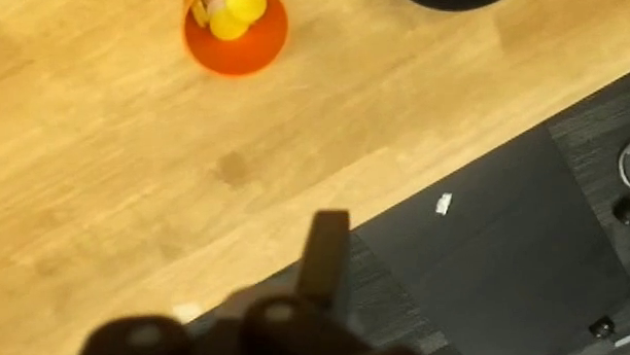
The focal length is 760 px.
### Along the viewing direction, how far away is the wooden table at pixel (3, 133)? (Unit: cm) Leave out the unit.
64.4

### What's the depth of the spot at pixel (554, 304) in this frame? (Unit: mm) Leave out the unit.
1266

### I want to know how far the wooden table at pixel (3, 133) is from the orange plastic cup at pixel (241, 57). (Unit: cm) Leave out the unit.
20.9

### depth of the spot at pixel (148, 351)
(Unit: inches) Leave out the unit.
4.3

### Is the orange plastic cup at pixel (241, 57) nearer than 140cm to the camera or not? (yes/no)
Yes.

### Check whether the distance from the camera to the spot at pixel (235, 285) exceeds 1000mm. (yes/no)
No.

